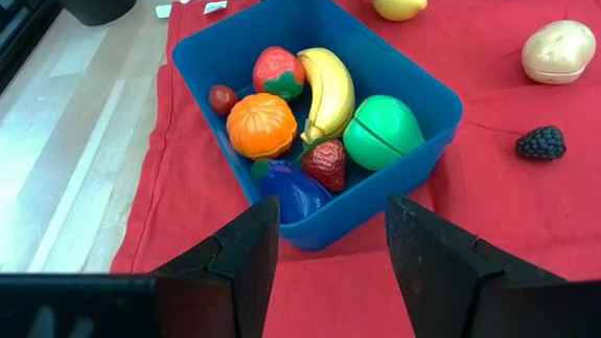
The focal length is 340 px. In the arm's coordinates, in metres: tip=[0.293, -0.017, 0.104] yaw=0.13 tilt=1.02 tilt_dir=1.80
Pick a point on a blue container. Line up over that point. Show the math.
Blue container: at (406, 77)
Going straight down, the gripper lands at: (353, 302)
Error right in the picture ≈ 0.048 m
Error up in the picture ≈ 0.119 m
Picture right, in the arm's axes = (cos(yaw), sin(yaw)) = (cos(0.13), sin(0.13)) = (0.992, 0.130)
Picture up, in the arm's axes = (-sin(yaw), cos(yaw)) = (-0.130, 0.992)
Move = error right × picture right + error up × picture up = 0.048 × (0.992, 0.130) + 0.119 × (-0.130, 0.992) = (0.032, 0.124) m
Goal = tip + move = (0.293, -0.017) + (0.032, 0.124) = (0.325, 0.107) m
Distance to move = √(0.032² + 0.124²) = 0.128 m
Lined up to begin with (within 0.02 m)? 0.128 ≥ 0.02, so no
